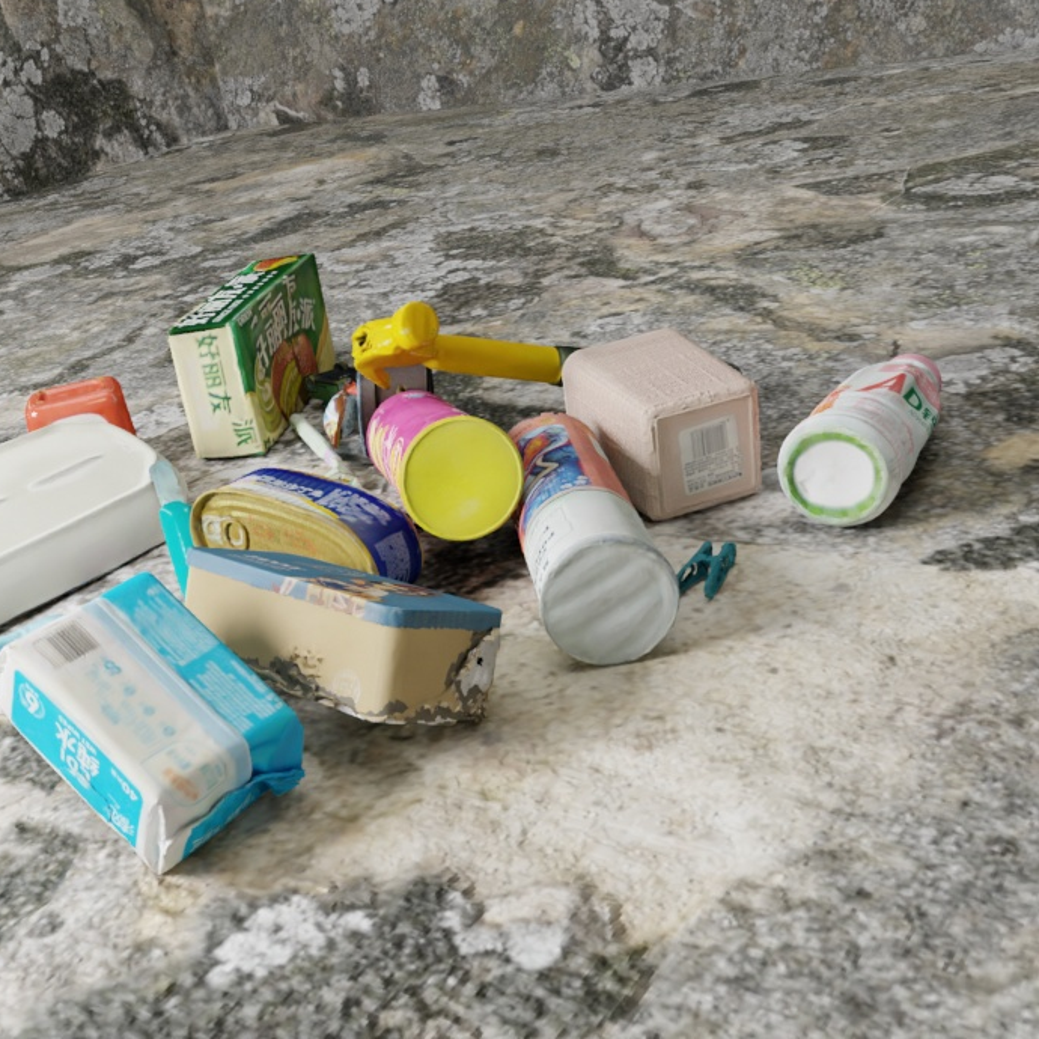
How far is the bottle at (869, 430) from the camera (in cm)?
85.7
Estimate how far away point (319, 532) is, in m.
0.810
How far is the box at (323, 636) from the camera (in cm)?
71.4
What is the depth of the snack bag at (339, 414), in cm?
108.0
